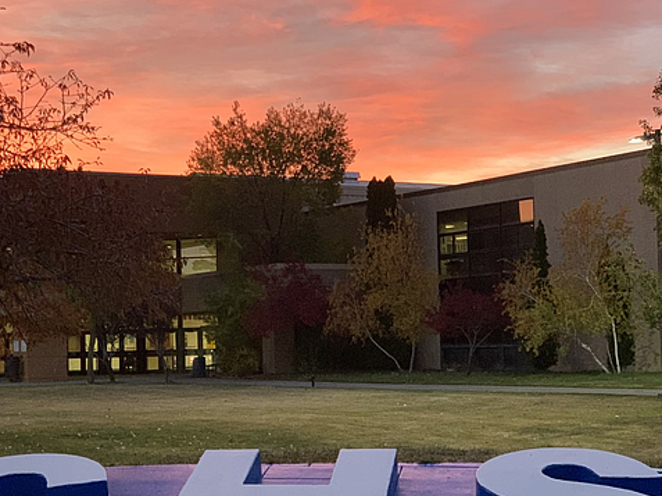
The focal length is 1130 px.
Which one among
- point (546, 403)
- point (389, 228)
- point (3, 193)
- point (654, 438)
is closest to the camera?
point (3, 193)

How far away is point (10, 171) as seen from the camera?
13935mm

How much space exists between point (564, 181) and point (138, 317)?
18075 mm

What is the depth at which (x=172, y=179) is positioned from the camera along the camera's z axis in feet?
193

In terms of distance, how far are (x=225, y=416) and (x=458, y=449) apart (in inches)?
426

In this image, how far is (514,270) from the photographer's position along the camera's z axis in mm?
45568

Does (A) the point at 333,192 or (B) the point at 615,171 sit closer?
(B) the point at 615,171

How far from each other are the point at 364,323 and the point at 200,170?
49.6 ft

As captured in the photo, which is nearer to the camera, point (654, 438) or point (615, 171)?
point (654, 438)

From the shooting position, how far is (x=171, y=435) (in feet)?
70.9

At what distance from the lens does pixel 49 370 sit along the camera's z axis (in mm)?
56741

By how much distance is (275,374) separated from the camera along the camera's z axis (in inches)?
1984

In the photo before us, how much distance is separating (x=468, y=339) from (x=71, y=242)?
3278 centimetres

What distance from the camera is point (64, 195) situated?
1422 cm

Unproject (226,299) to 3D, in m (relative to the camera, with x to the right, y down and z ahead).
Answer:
(-4.76, 2.35, 51.72)

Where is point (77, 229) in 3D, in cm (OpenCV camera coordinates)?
(-326, -23, 1450)

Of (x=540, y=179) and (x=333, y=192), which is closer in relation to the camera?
(x=540, y=179)

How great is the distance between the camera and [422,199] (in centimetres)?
5260

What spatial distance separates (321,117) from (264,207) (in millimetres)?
5403

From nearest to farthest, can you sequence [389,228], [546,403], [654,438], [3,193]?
[3,193] < [654,438] < [546,403] < [389,228]

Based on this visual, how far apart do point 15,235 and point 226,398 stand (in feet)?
70.1

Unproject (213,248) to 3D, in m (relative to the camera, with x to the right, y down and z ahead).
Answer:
(-6.27, 0.00, 60.21)

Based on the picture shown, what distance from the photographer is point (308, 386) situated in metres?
39.8
